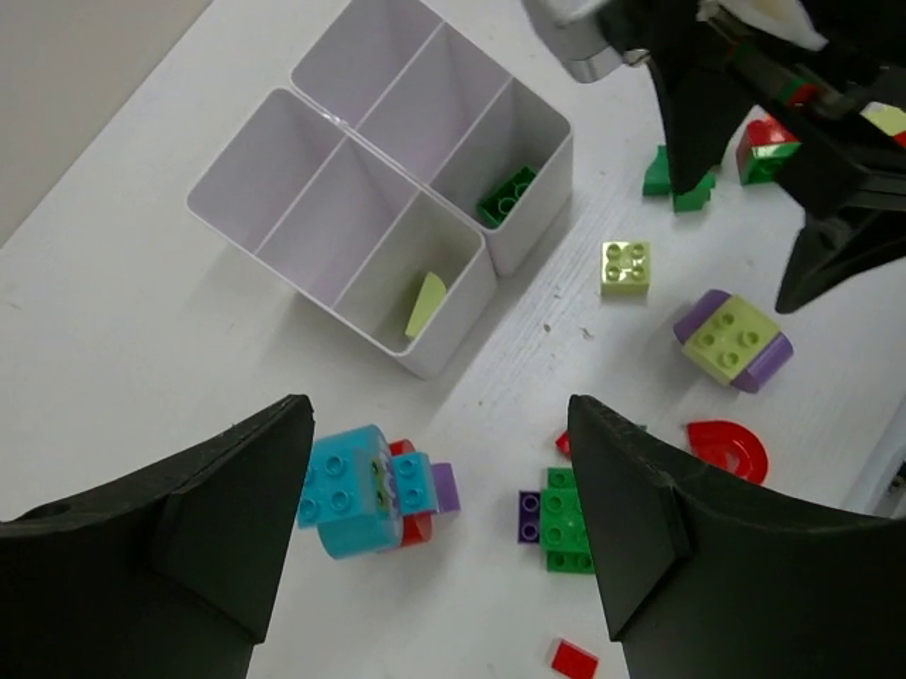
Taking error as where the robot ended minus where it should be, in image x increasing rightward: if it should be at the green lego at <738, 331> but ended at the green brick at <564, 534>, is the error negative or positive?
A. positive B. negative
-> B.
If each object's y is its pixel distance from the top edge of the image, which is nearer zero, the green lego at <738, 331> or the green brick at <564, 534>?
A. the green brick B. the green lego
-> B.
If the camera were pointing due north, would the green lego at <738, 331> be east or west of the green brick at <564, 534>?
A. east B. west
-> A.
